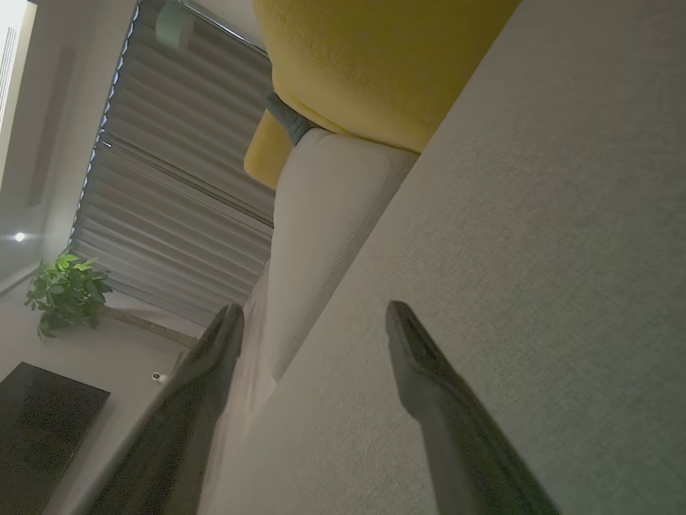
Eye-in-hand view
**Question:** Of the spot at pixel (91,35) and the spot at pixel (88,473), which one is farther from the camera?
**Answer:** spot at pixel (91,35)

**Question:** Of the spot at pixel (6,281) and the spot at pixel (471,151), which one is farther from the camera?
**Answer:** spot at pixel (6,281)

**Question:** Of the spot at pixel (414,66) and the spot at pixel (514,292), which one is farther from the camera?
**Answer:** spot at pixel (414,66)

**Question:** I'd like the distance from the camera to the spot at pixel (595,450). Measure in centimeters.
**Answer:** 14.3

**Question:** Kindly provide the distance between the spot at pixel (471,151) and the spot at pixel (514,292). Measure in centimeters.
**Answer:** 16.0

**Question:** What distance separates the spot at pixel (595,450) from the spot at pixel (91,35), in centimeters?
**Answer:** 438.7

